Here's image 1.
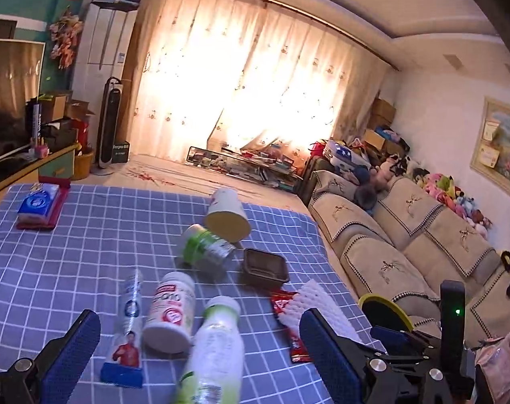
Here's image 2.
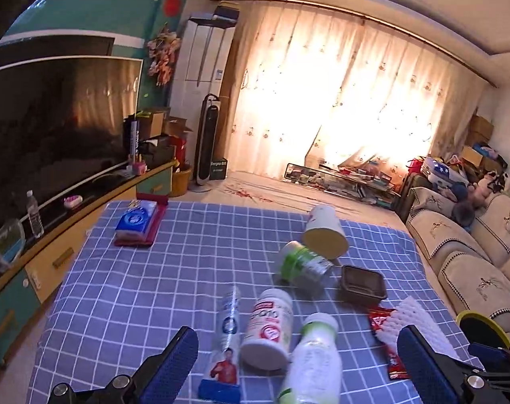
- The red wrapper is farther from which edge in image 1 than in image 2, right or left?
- Right
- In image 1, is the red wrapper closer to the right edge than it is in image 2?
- No
